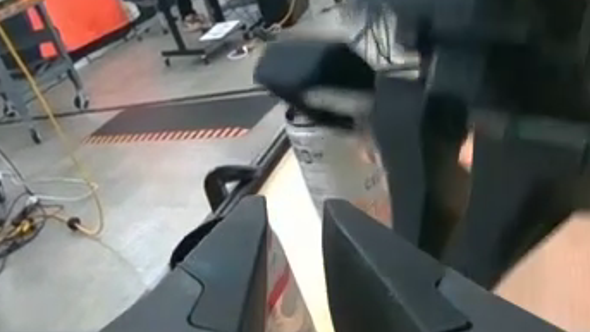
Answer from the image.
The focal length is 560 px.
Q1. The point at (379, 83) is how far from the camera?
A1. I'd say 0.20 m.

Q2. Between the point at (49, 176) and the point at (551, 45), how far is it?
A2. 3.76 m or so.

Q3. How far off is the point at (319, 252) from the point at (135, 124)?
A3. approx 3.50 m

Q4. Find the distance between the point at (551, 45) and the camera.
A4. Roughly 0.17 m from the viewpoint.

Q5. The point at (117, 78) closer than 2 m to the lens?
A5. Nope.

